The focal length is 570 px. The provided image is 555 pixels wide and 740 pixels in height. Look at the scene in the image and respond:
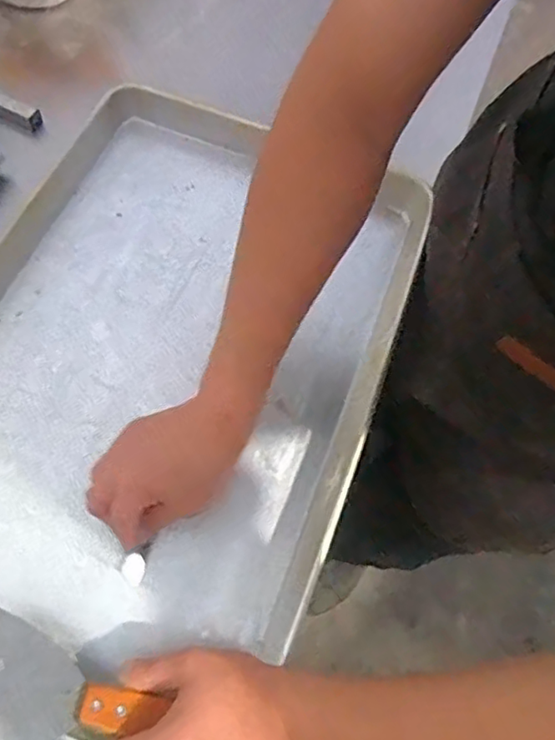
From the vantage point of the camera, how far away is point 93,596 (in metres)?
0.483

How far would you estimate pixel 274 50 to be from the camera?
0.746 meters

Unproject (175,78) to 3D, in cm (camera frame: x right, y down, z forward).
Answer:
(-13.6, -38.9, 71.9)

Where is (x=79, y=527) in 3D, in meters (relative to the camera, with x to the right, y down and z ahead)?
(-0.179, 0.140, 0.505)

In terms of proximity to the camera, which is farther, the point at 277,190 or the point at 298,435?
the point at 298,435

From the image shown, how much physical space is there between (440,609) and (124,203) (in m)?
1.105

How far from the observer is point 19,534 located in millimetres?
494

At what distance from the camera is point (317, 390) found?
0.589m

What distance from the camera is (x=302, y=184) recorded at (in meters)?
0.420

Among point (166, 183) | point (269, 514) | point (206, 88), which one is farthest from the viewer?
point (206, 88)

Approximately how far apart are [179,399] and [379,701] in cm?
30.5

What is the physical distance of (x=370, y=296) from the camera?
618 millimetres

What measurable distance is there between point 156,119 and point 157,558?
509 mm

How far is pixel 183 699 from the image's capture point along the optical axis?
0.396 m

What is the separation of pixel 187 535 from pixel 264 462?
96 mm

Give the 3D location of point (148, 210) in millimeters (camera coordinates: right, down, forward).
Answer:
(-151, -185, 634)

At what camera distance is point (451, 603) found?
1324mm

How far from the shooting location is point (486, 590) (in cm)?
135.4

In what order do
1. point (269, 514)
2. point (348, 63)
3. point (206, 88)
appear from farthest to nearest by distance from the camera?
point (206, 88) > point (269, 514) > point (348, 63)

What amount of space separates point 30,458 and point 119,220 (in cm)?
27.9

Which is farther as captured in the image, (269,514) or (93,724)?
(269,514)

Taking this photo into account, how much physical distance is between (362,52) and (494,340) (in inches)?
10.47

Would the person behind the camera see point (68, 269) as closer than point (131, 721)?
No
